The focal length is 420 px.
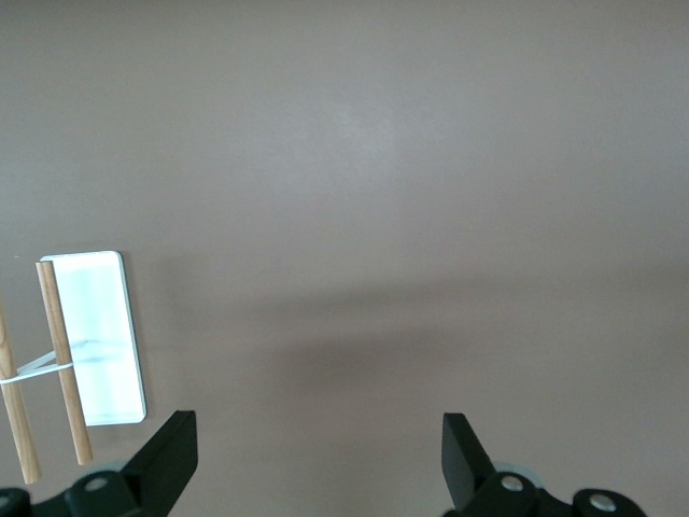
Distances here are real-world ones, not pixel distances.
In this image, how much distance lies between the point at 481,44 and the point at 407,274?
0.958 ft

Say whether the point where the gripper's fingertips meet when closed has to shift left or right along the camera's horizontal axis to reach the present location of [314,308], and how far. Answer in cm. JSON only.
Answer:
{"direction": "left", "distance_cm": 3.3}

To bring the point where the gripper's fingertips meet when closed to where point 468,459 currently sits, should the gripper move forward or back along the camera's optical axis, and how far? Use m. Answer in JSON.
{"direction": "back", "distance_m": 0.047}

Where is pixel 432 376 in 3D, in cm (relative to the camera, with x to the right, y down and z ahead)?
(11.3, 15.2, 55.9)

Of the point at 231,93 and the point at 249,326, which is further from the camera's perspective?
the point at 249,326

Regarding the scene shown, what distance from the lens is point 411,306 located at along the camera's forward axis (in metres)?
0.55

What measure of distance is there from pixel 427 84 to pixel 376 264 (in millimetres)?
230

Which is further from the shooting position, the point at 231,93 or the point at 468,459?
the point at 231,93

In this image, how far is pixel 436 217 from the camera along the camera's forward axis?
1.734 feet

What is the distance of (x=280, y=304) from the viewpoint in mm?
550

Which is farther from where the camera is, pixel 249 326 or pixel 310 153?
pixel 249 326

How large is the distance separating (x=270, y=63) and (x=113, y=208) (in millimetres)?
274

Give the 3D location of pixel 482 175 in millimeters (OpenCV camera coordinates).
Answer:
(168, -110, 519)

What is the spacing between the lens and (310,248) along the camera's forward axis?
0.54 metres

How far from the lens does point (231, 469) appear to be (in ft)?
1.93

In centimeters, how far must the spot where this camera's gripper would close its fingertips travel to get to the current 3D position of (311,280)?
38.4

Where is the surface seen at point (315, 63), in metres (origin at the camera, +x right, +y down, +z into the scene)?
(-0.039, -0.244, 0.505)

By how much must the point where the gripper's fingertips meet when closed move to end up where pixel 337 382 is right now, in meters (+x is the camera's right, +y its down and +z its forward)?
(-0.004, 0.099, 0.400)

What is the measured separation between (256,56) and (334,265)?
0.27m

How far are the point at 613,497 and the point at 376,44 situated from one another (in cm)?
51.5

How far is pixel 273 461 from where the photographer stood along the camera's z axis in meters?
0.58

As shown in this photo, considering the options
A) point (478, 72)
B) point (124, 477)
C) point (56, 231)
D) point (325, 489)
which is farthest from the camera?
point (325, 489)

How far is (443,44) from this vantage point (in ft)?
1.64

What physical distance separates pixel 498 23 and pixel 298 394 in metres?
0.53

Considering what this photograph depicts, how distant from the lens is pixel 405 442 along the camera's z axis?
0.57 metres

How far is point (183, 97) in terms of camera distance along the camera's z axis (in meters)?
0.52

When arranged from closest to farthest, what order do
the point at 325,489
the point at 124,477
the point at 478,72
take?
the point at 124,477 → the point at 478,72 → the point at 325,489
